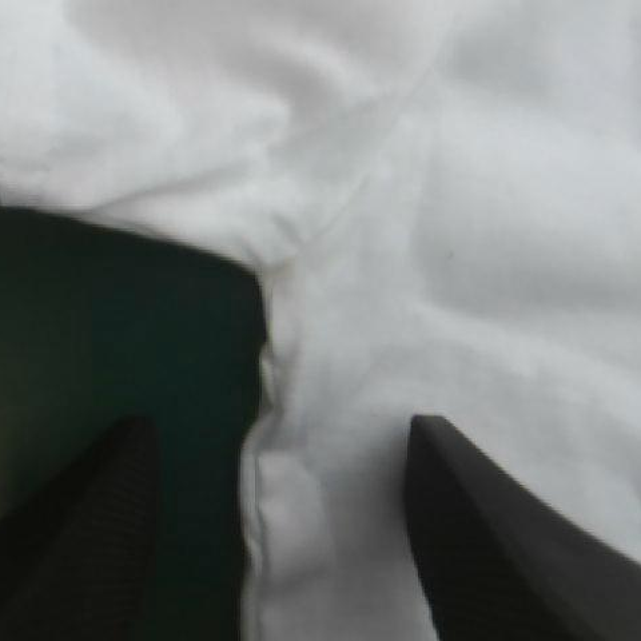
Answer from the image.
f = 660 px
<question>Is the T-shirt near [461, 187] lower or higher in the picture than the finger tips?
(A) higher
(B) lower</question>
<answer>A</answer>
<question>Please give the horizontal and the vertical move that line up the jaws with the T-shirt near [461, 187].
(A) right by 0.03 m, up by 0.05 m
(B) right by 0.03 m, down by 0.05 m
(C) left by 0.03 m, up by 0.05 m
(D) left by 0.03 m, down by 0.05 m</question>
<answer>A</answer>
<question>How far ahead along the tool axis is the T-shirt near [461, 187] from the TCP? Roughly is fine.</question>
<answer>0.02 m</answer>
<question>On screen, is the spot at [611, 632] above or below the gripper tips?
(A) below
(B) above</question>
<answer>A</answer>
